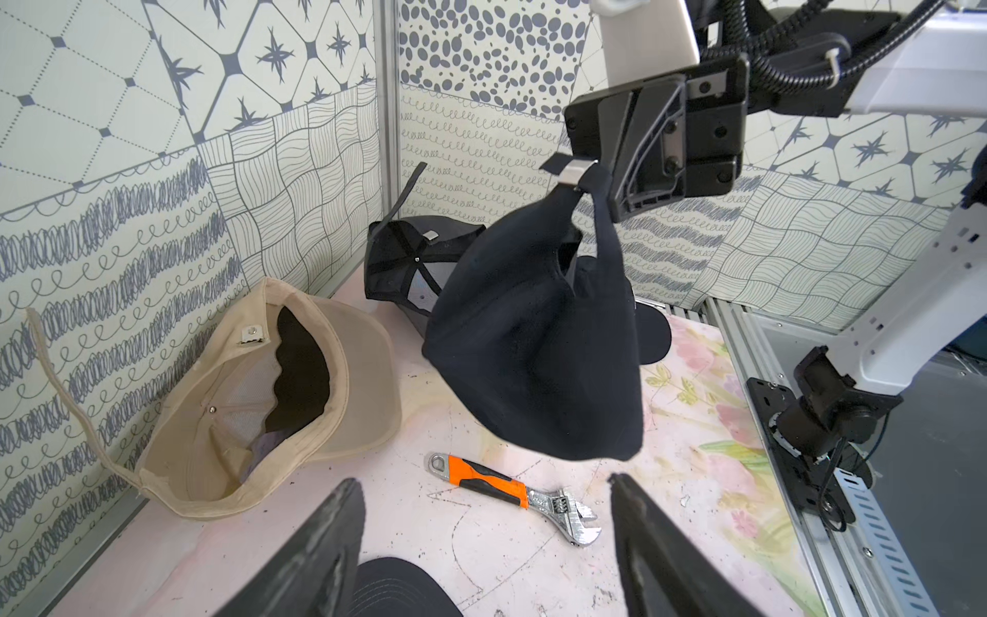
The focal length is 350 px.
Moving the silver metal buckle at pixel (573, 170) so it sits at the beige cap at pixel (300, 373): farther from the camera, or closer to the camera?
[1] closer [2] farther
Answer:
[2] farther
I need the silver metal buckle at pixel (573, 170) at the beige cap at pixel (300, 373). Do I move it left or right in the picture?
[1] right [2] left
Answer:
[2] left
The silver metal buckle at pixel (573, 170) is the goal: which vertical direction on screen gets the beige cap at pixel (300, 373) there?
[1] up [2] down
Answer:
[1] up
